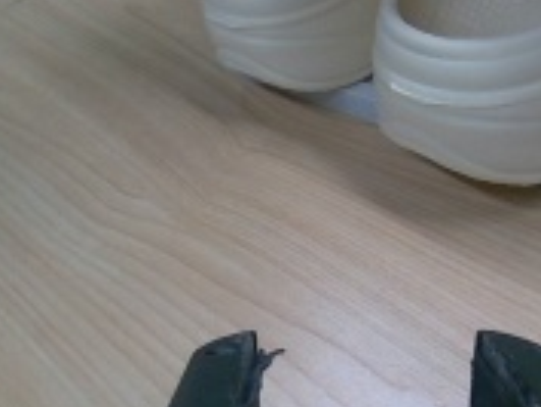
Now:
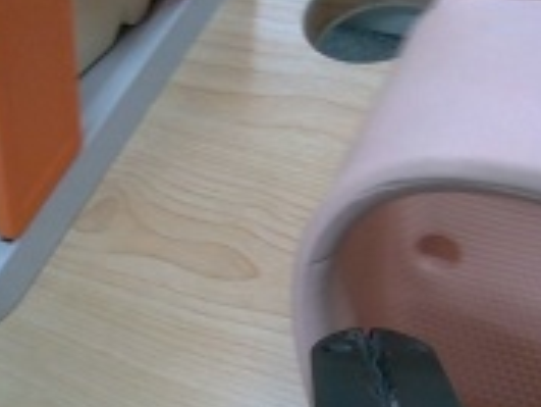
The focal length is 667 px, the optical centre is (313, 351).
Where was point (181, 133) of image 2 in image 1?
out of view
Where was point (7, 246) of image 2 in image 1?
out of view
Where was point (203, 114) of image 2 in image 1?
out of view
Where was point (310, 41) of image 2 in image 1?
out of view
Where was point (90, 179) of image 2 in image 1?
out of view
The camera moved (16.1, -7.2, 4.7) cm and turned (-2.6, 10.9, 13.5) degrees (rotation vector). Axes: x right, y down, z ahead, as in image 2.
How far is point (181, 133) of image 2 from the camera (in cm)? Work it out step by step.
Same point in image 1: out of view, so can't triangulate
Depth ~ 21.1 cm
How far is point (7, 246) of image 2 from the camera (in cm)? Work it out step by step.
Same point in image 1: out of view, so can't triangulate
Depth ~ 18.7 cm
